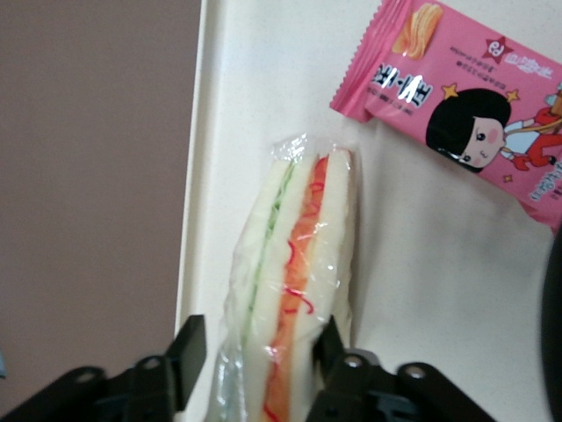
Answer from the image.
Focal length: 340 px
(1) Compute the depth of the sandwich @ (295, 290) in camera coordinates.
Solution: Around 13.5 cm.
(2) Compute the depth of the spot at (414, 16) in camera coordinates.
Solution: Around 13.3 cm.
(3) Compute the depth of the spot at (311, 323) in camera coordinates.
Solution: Around 12.9 cm.
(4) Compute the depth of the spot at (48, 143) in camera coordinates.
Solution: Around 24.4 cm.
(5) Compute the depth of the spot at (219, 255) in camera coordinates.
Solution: Around 22.2 cm.
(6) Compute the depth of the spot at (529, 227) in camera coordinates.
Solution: Around 16.6 cm.
